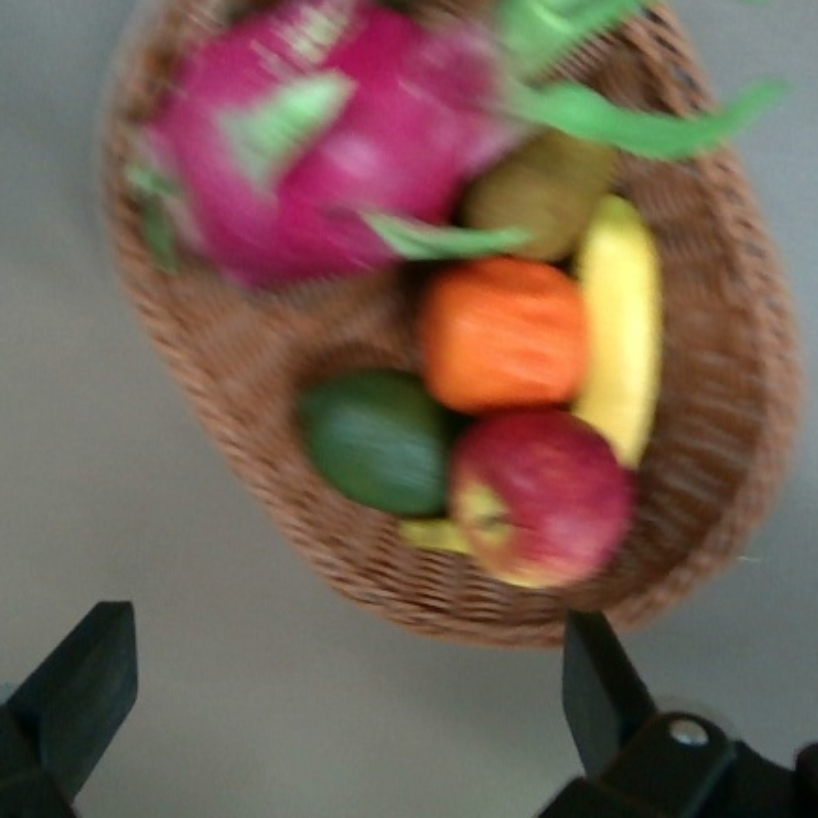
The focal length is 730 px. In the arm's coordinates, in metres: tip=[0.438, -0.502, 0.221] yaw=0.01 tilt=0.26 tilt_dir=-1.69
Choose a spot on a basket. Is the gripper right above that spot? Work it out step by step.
Basket: pixel (237, 348)
Where the gripper would land: (384, 396)
Error right in the image ≈ -0.068 m
Error up in the image ≈ 0.014 m
Image right, in the arm's axes = (cos(yaw), sin(yaw)) = (cos(0.01), sin(0.01)) = (1.000, 0.010)
Image up, in the arm's axes = (-sin(yaw), cos(yaw)) = (-0.010, 1.000)
Move = error right × image right + error up × image up = -0.068 × (1.000, 0.010) + 0.014 × (-0.010, 1.000) = (-0.068, 0.013) m
Goal = tip + move = (0.438, -0.502) + (-0.068, 0.013) = (0.370, -0.489) m
Length of the move = √((-0.068)² + 0.013²) = 0.069 m
Lined up (within 0.02 m)? 0.069 ≥ 0.02, so no
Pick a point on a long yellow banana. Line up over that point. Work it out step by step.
Long yellow banana: pixel (619, 252)
Where the gripper would land: (384, 396)
Error right in the image ≈ 0.098 m
Error up in the image ≈ 0.058 m
Image right, in the arm's axes = (cos(yaw), sin(yaw)) = (cos(0.01), sin(0.01)) = (1.000, 0.010)
Image up, in the arm's axes = (-sin(yaw), cos(yaw)) = (-0.010, 1.000)
Move = error right × image right + error up × image up = 0.098 × (1.000, 0.010) + 0.058 × (-0.010, 1.000) = (0.097, 0.059) m
Goal = tip + move = (0.438, -0.502) + (0.097, 0.059) = (0.535, -0.443) m
Length of the move = √(0.097² + 0.059²) = 0.114 m
Already lined up (within 0.02 m)? 0.114 ≥ 0.02, so no
